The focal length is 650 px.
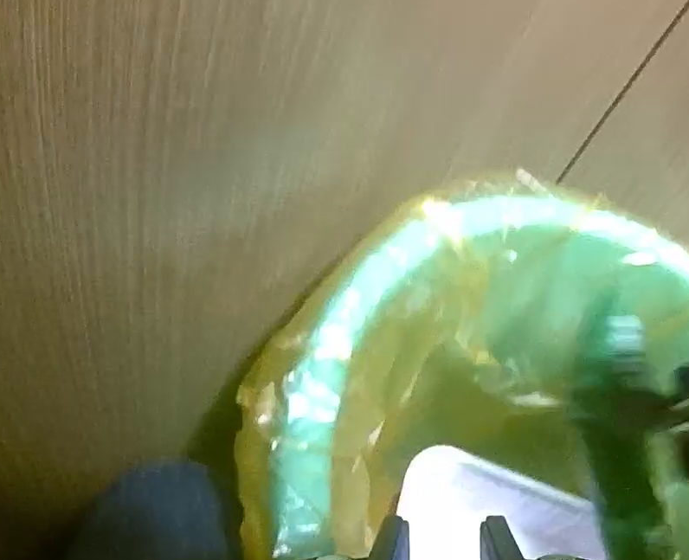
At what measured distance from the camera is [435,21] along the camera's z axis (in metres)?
0.21

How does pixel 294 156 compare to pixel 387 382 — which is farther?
pixel 387 382

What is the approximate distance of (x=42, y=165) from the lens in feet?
0.37

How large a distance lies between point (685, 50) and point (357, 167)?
0.20 meters

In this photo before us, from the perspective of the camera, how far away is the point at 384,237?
0.26 meters

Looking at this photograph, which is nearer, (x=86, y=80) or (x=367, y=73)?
(x=86, y=80)

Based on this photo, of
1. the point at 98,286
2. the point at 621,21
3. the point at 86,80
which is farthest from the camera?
the point at 621,21

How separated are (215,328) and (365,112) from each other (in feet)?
0.30

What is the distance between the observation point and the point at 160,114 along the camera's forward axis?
13.4 centimetres

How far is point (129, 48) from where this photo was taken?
0.11 metres

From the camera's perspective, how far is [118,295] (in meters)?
0.16

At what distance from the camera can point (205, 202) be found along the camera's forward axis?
176 millimetres

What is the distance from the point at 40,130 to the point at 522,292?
0.895ft

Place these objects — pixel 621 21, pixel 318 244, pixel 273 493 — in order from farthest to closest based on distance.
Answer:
pixel 621 21, pixel 318 244, pixel 273 493

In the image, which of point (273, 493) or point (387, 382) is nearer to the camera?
point (273, 493)

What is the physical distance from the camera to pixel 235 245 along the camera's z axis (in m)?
0.21

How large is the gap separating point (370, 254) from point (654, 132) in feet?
0.67

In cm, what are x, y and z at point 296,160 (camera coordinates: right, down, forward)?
(-1.6, -3.8, 20.5)

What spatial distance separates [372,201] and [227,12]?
158mm

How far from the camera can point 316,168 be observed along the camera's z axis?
0.719ft

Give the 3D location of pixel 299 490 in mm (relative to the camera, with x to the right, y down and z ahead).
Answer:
(-15, 66, 197)

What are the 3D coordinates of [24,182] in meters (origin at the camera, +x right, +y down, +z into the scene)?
(-0.061, -0.020, 0.111)

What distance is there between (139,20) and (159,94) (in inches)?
0.87
